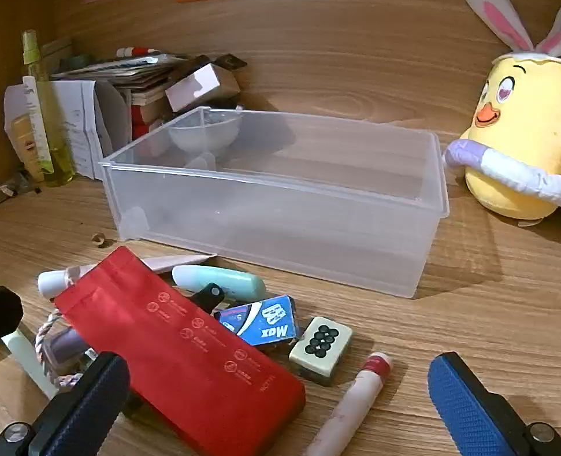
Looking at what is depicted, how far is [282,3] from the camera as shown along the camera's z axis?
0.393 meters

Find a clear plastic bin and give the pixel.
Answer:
(278,203)

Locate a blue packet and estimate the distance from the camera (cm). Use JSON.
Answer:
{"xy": [263, 321], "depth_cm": 19.8}

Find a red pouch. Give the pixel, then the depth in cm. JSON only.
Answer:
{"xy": [191, 364], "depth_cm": 15.2}

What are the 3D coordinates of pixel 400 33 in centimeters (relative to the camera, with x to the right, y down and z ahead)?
(14.5, -24.0, 37.4)

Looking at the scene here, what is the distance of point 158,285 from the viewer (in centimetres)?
18.3

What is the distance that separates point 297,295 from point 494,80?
11.42 inches

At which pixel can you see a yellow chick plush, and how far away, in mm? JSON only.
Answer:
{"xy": [532, 145], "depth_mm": 251}

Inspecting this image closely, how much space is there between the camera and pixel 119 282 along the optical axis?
17.6cm

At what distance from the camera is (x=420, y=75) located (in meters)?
0.394

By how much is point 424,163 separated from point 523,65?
5.93 inches

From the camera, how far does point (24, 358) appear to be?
17.3cm

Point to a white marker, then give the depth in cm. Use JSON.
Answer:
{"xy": [341, 422], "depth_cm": 14.9}

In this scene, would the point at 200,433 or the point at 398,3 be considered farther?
the point at 398,3

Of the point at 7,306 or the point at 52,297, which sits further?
the point at 52,297

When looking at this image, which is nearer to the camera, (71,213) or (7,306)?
(7,306)

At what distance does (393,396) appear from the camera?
0.173 m

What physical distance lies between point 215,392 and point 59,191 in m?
0.387

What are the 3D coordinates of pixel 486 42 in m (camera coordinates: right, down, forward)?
(0.250, -0.232, 0.340)

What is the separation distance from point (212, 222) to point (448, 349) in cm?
18.6

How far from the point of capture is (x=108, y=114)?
0.380 m

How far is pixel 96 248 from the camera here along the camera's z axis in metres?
0.296

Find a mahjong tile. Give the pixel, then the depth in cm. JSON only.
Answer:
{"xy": [321, 347], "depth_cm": 18.8}
